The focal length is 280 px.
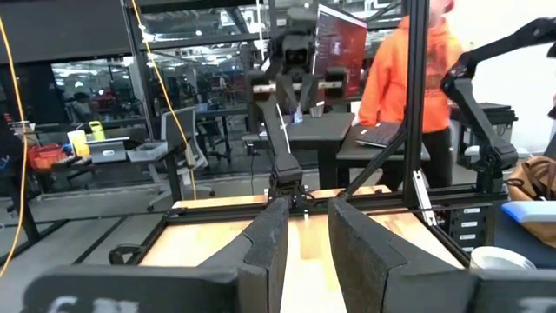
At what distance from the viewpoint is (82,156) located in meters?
2.042

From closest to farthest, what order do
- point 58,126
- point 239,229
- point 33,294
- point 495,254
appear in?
1. point 33,294
2. point 495,254
3. point 239,229
4. point 58,126

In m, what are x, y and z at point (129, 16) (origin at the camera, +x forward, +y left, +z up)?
(3.097, 1.675, 1.595)

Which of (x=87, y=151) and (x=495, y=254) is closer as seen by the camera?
(x=495, y=254)

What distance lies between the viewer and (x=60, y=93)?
129.97 inches

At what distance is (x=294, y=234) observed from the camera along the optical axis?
2.419 feet

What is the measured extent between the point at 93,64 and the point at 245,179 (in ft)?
7.405

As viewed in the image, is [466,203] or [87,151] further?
[87,151]

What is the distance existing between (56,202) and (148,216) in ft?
4.793

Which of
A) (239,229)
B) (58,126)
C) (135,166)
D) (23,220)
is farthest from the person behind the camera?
(58,126)

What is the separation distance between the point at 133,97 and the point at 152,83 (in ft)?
1.072

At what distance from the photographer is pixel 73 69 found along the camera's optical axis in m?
3.278

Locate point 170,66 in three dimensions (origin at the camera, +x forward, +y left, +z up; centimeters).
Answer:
(339.7, 133.1, 112.8)

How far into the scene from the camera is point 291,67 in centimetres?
54.8

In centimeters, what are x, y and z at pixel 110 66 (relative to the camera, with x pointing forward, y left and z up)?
(332.9, 202.6, 111.0)

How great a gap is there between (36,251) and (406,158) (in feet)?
9.626

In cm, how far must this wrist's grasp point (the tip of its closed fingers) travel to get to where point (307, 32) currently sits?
51.0

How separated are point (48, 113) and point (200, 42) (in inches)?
78.64

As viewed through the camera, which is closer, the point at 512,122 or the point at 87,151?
the point at 87,151

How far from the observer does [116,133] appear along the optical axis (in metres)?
2.101

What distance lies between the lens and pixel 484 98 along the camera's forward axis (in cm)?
311.2

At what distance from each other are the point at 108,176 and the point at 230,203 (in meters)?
3.334

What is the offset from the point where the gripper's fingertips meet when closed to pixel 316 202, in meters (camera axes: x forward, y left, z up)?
(0.746, -0.100, -0.110)

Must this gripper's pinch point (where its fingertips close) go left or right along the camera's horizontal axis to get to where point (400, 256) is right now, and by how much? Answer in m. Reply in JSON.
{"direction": "right", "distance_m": 0.017}

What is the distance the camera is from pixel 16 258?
2.259 meters

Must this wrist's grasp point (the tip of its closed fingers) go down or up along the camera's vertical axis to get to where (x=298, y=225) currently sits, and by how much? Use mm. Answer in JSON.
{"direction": "down", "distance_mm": 163}

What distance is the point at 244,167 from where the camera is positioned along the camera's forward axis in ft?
12.042
